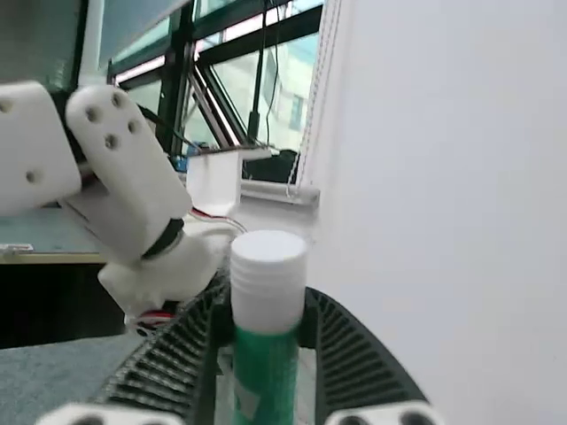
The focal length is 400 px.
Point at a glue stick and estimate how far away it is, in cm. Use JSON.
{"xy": [268, 258], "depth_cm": 10.6}
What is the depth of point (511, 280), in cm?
44.3
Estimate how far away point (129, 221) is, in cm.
14.8
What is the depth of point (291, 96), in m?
1.017
